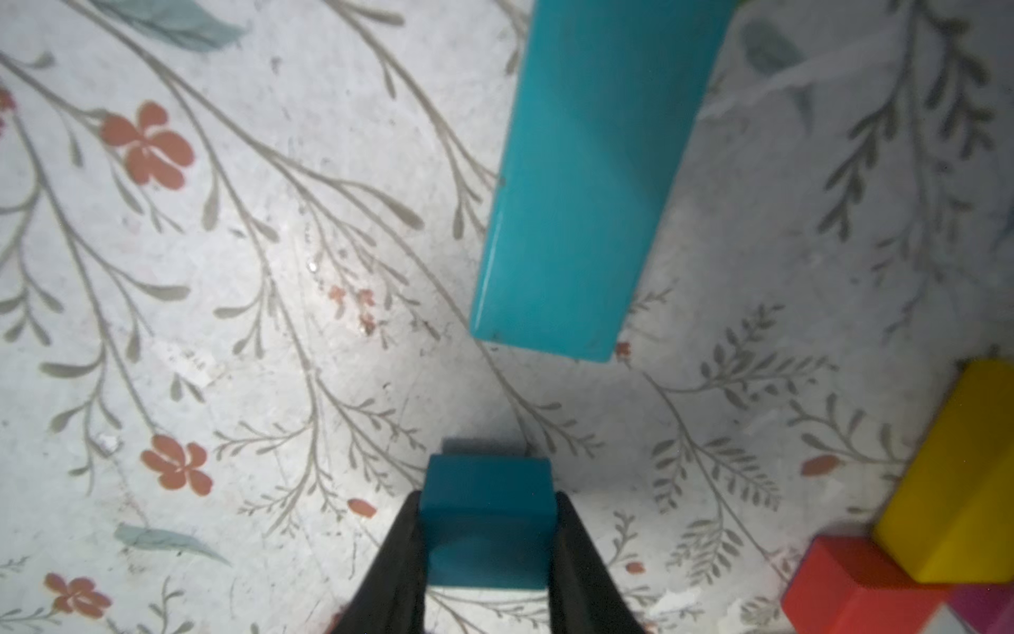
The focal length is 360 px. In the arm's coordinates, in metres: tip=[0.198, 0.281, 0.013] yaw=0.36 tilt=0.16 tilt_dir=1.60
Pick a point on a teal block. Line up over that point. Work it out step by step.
Teal block: at (618, 58)
Where the gripper would land: (493, 513)
Offset right in the picture ~ 0.018 m
Offset up in the picture ~ 0.095 m
Picture right, in the arm's axes = (cos(yaw), sin(yaw)) = (cos(0.36), sin(0.36)) = (0.936, 0.352)
Picture up, in the arm's axes = (-sin(yaw), cos(yaw)) = (-0.352, 0.936)
Move = offset right * picture right + offset up * picture up = 0.018 * (0.936, 0.352) + 0.095 * (-0.352, 0.936) = (-0.017, 0.095) m
Goal = tip + move = (0.198, 0.281) + (-0.017, 0.095) = (0.181, 0.376) m
Length of the move = sqrt((-0.017)**2 + 0.095**2) = 0.097 m
Lined up before moving (within 0.02 m)? 0.097 >= 0.02, so no
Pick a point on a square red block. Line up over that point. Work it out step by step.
Square red block: at (850, 593)
Where the gripper would land: (493, 513)
Offset right in the picture ~ 0.101 m
Offset up in the picture ~ -0.024 m
Picture right, in the arm's axes = (cos(yaw), sin(yaw)) = (cos(0.36), sin(0.36)) = (0.936, 0.352)
Picture up, in the arm's axes = (-sin(yaw), cos(yaw)) = (-0.352, 0.936)
Move = offset right * picture right + offset up * picture up = 0.101 * (0.936, 0.352) + (-0.024) * (-0.352, 0.936) = (0.103, 0.013) m
Goal = tip + move = (0.198, 0.281) + (0.103, 0.013) = (0.301, 0.294) m
Length of the move = sqrt(0.103**2 + 0.013**2) = 0.104 m
Lined up before moving (within 0.02 m)? 0.104 >= 0.02, so no
